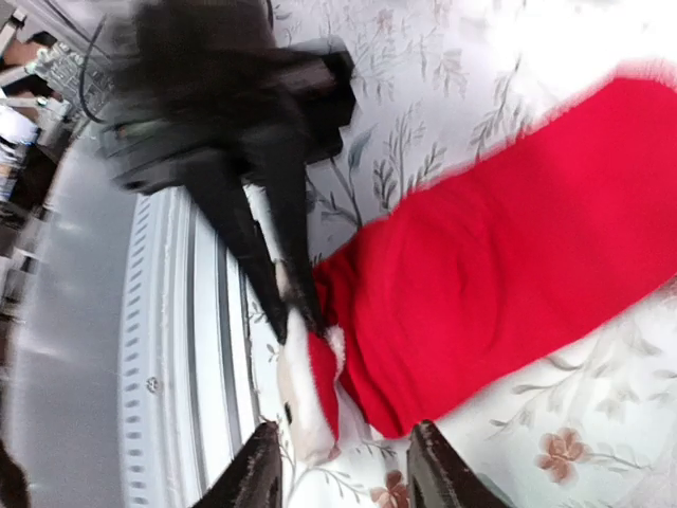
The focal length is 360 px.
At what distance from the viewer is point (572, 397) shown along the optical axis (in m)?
0.098

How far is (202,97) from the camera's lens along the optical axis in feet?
0.358

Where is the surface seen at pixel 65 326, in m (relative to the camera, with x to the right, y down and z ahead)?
(-0.299, 0.081, 0.307)

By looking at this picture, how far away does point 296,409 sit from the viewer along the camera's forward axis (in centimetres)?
11.8

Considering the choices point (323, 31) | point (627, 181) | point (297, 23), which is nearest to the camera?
point (627, 181)

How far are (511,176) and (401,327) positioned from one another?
7.4 centimetres

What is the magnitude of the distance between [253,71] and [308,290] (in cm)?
8.1

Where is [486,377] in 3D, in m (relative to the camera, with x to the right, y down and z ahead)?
(0.050, 0.043, 0.111)

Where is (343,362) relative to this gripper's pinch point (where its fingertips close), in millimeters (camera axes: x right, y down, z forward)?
(0, -9, 43)

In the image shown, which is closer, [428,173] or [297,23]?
[428,173]

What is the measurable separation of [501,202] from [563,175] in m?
0.028

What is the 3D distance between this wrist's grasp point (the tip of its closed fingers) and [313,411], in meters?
0.025

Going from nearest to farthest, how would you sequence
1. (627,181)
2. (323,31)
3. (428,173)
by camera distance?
(627,181), (428,173), (323,31)

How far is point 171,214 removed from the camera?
0.258 metres

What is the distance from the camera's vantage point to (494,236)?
4.97 inches

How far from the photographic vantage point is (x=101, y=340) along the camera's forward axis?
0.828 ft

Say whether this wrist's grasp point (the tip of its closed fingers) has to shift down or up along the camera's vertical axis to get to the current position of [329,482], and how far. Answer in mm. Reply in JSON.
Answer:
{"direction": "down", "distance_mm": 41}

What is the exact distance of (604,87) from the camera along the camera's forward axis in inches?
4.71

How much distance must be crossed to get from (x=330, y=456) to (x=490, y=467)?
0.062m

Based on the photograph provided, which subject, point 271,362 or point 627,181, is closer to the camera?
point 627,181

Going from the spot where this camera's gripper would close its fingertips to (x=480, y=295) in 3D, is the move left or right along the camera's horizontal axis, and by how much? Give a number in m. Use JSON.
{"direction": "right", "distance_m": 0.048}

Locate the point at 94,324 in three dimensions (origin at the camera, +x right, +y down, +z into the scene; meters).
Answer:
(-0.220, 0.065, 0.268)

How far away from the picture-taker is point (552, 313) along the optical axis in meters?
0.108

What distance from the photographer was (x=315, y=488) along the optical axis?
128 mm

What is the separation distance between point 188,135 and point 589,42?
20.6 cm

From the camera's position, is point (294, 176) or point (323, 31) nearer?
point (294, 176)

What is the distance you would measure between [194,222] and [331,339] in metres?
0.154
